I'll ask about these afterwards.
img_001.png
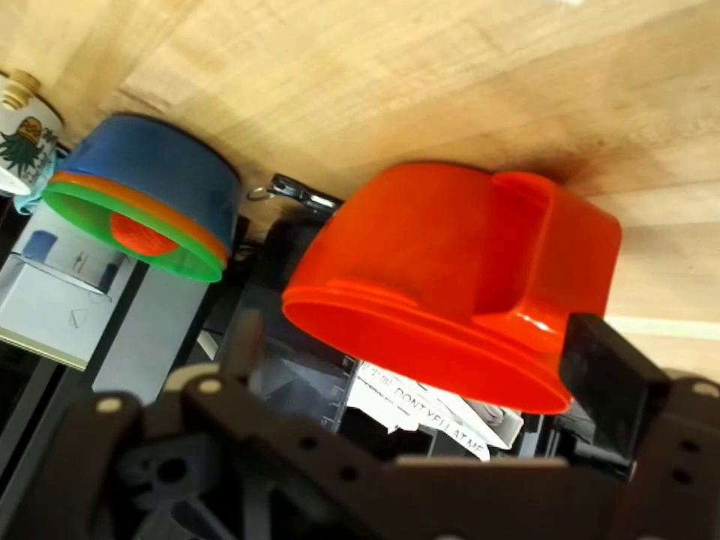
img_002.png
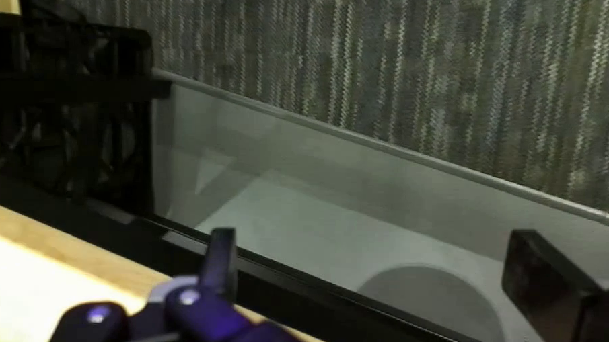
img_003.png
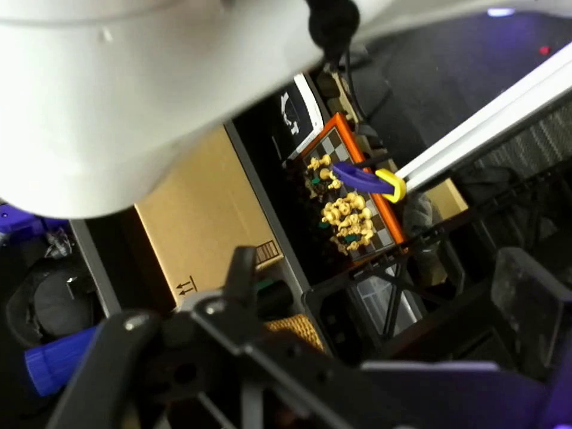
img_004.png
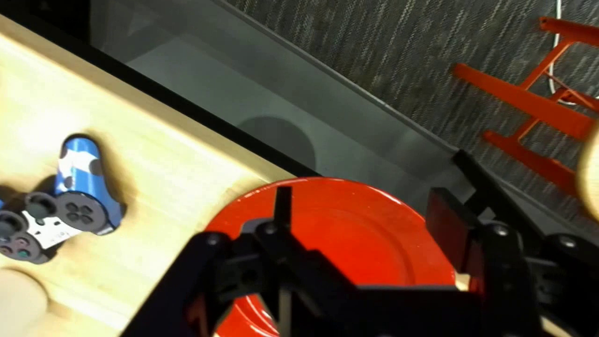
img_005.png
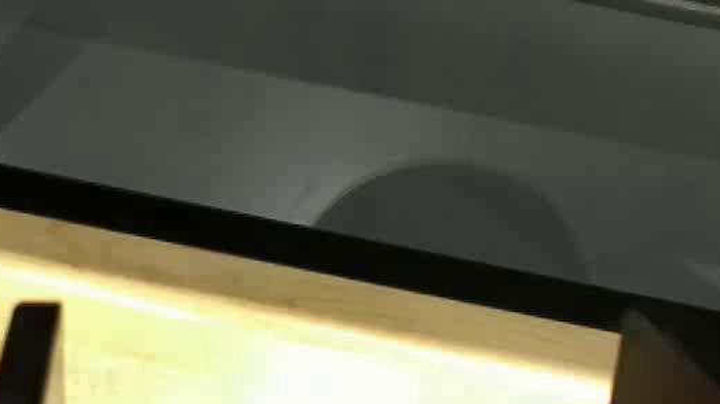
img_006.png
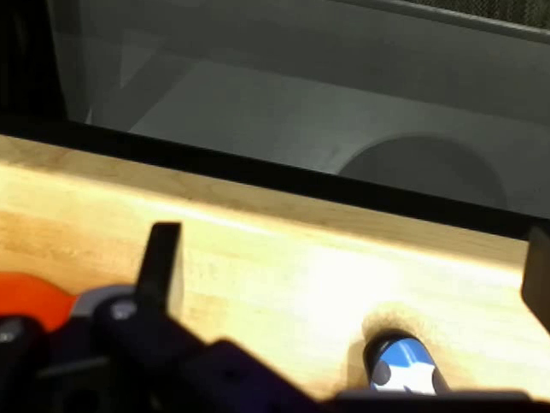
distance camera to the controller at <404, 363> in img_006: 32 centimeters.
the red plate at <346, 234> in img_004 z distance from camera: 33 centimeters.
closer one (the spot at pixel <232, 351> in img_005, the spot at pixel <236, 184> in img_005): The spot at pixel <232, 351> in img_005.
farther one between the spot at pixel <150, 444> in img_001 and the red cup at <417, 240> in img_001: The red cup at <417, 240> in img_001.
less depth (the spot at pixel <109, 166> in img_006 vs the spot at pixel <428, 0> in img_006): The spot at pixel <109, 166> in img_006.
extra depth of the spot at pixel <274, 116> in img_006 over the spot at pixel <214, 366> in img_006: 122 centimeters.
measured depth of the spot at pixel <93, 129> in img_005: 131 centimeters.
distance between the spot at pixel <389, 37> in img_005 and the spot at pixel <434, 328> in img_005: 96 centimeters.
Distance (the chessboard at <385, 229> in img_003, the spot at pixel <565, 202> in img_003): 42 centimeters.
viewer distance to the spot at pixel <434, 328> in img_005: 34 centimeters.
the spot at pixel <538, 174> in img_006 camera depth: 129 centimeters.
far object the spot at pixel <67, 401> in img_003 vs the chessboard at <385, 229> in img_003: The chessboard at <385, 229> in img_003.
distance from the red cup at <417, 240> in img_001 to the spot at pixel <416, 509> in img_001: 16 centimeters.
